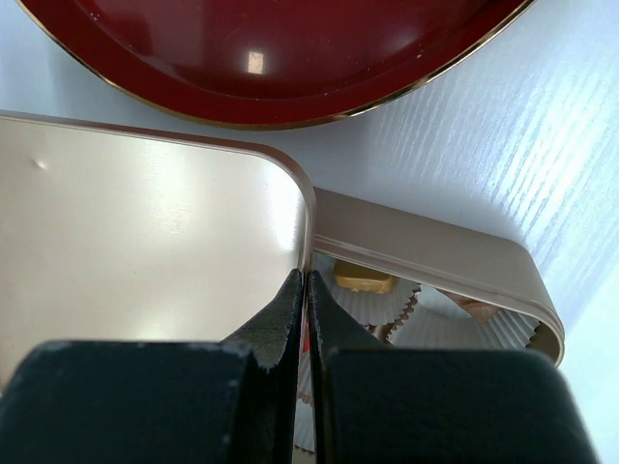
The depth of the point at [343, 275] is twenty centimetres.
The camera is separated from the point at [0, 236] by nineteen centimetres.
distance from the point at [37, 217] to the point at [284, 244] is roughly twelve centimetres
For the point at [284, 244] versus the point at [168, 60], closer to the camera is the point at [284, 244].
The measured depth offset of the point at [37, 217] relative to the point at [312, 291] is six centimetres.
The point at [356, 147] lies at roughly nineteen centimetres from the camera.
